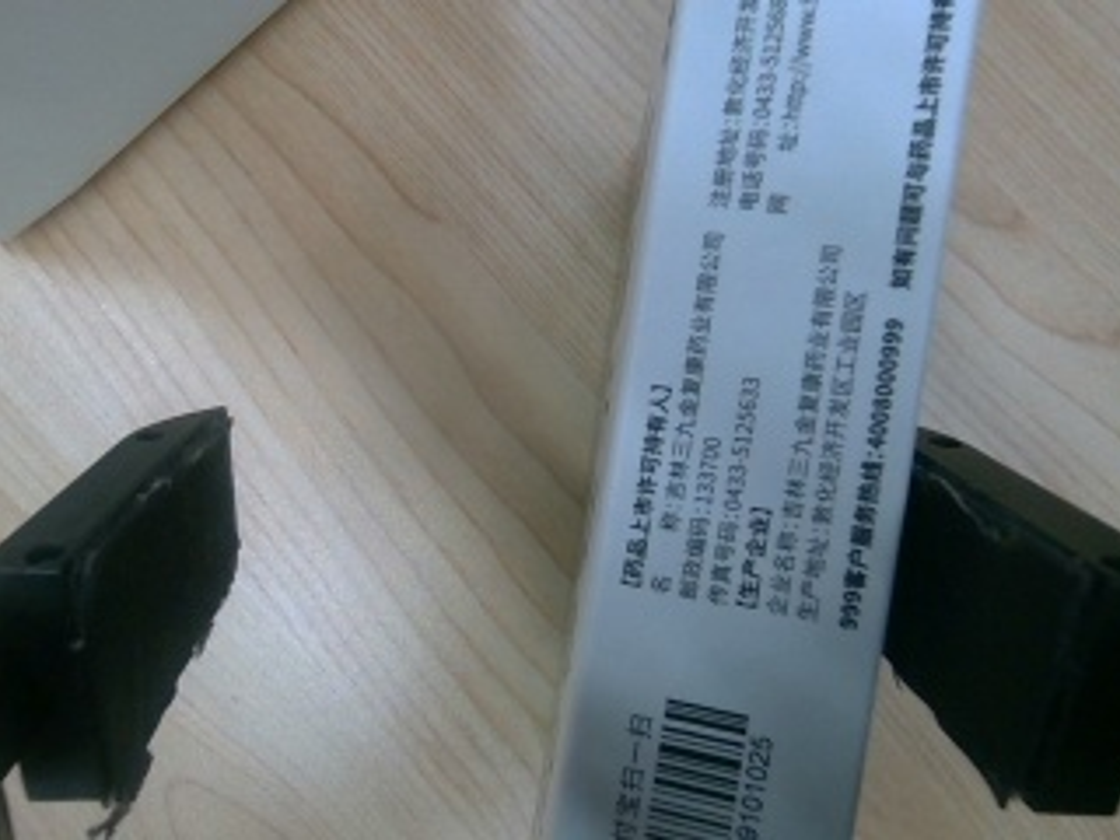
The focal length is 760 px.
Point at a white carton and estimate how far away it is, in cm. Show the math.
Location: (771, 344)
Edge pixels: (612, 395), (913, 443)
Size in the image = √((913 − 612)² + (443 − 395)²) = 305 px
Actual size ≈ 3.2 cm
Depth = focal length × actual size / size in the image = 760 × 3.2 / 305 = 8.0 cm
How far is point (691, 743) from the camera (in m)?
0.08
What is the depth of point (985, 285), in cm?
16.7
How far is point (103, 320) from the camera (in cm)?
17.7
